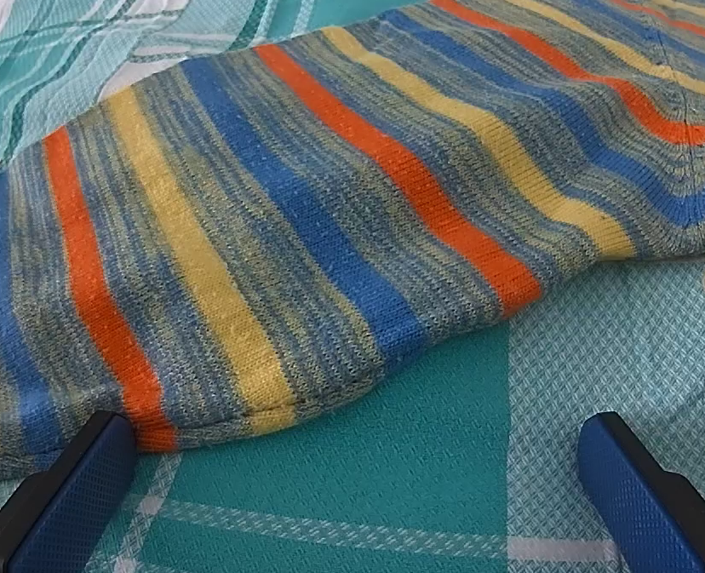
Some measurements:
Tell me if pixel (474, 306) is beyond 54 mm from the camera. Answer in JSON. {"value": true}
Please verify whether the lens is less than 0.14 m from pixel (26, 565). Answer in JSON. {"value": true}
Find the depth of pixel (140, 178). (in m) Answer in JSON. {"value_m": 0.129}
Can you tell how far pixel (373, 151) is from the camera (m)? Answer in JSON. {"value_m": 0.124}
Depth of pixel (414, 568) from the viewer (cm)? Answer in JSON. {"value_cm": 7.7}
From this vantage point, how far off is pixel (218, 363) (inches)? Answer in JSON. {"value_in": 3.8}
